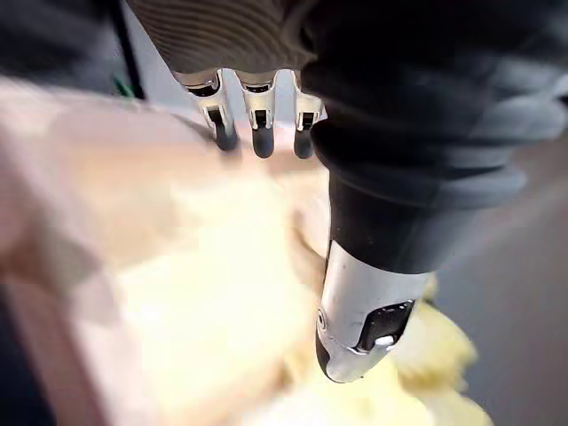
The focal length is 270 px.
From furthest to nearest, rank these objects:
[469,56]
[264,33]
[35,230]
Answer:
[35,230]
[264,33]
[469,56]

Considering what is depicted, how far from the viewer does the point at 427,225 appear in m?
0.069

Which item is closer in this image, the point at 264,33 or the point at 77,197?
the point at 264,33

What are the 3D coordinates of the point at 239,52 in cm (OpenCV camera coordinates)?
(-1.5, -4.8, 7.7)

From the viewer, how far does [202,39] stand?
74 mm

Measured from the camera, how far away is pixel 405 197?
0.062m

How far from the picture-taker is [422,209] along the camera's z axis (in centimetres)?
6.6

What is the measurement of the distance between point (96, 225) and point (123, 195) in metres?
0.026

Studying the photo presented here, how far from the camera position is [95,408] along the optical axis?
124 millimetres

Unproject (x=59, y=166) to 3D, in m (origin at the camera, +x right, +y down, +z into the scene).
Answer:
(-0.119, -0.029, 0.138)

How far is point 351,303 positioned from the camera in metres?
0.092

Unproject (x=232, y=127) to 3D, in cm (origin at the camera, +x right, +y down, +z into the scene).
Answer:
(-3.5, -5.5, 15.7)

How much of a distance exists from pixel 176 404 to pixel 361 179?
18.9cm

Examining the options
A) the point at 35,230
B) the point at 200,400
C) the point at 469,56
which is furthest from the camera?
the point at 200,400

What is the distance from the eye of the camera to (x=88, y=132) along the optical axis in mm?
152

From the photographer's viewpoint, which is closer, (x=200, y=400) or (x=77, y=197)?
(x=77, y=197)

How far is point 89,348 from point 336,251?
0.124 meters

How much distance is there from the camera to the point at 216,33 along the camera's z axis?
70 millimetres

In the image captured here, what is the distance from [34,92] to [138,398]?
0.539ft

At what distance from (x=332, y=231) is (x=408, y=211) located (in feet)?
0.084

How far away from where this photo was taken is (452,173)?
59 mm

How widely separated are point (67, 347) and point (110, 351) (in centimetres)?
1.7
